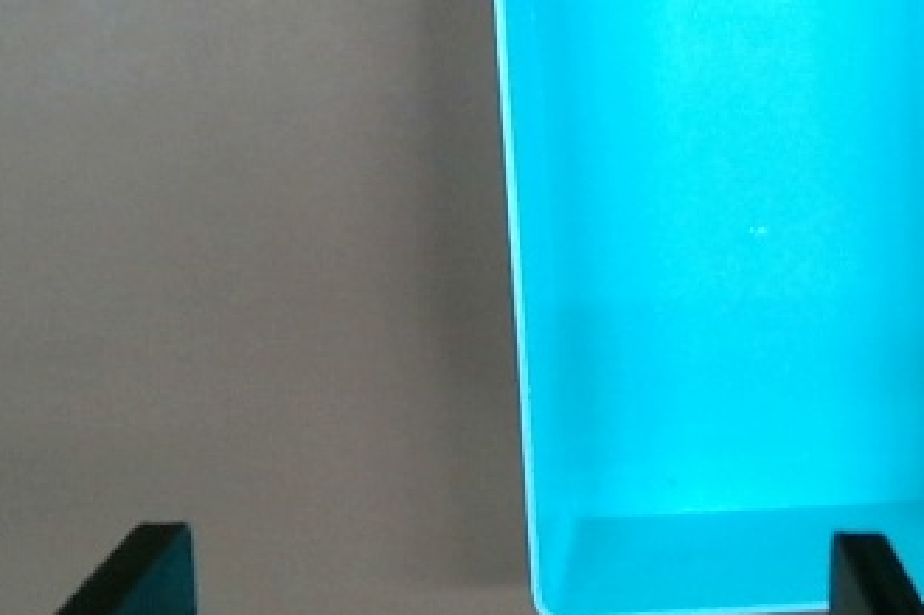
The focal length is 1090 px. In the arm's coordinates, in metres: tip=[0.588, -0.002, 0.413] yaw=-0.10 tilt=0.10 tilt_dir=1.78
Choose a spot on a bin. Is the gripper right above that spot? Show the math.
Bin: pixel (779, 242)
Where the gripper would land: (590, 258)
Gap right in the picture ≈ 0.099 m
Gap up in the picture ≈ 0.007 m
Picture right, in the arm's axes = (cos(yaw), sin(yaw)) = (cos(-0.10), sin(-0.10)) = (0.995, -0.100)
Picture up, in the arm's axes = (-sin(yaw), cos(yaw)) = (0.100, 0.995)
Move = gap right × picture right + gap up × picture up = 0.099 × (0.995, -0.100) + 0.007 × (0.100, 0.995) = (0.099, -0.003) m
New position = tip + move = (0.588, -0.002) + (0.099, -0.003) = (0.687, -0.005) m
Distance to move = √(0.099² + (-0.003)²) = 0.099 m
Lined up (within 0.02 m)? 0.099 ≥ 0.02, so no
